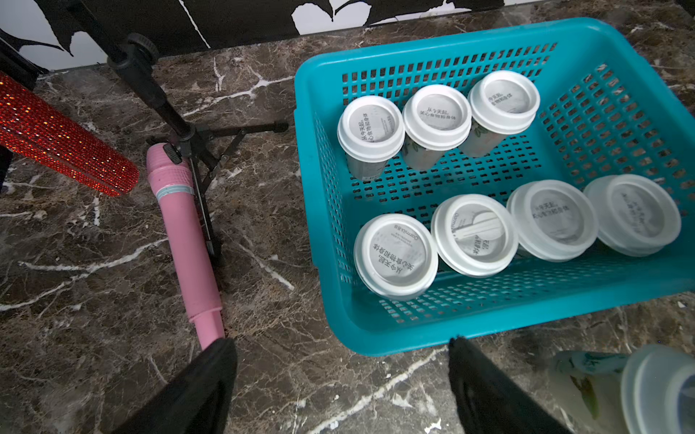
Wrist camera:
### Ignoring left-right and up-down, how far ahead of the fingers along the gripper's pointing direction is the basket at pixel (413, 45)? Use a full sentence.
The along-axis distance from the fingertips to the basket at pixel (413, 45) works out to 23.9 centimeters.

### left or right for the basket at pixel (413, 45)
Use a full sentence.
The lateral correction needed for the basket at pixel (413, 45) is to the right.

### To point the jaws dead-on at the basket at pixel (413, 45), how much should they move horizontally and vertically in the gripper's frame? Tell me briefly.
Shift 7.6 centimeters to the right and 11.7 centimeters up.

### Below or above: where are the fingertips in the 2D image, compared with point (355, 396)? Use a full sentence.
The fingertips appear above point (355, 396) in the 2D image.

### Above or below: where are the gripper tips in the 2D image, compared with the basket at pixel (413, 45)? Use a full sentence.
The gripper tips appear below the basket at pixel (413, 45) in the 2D image.

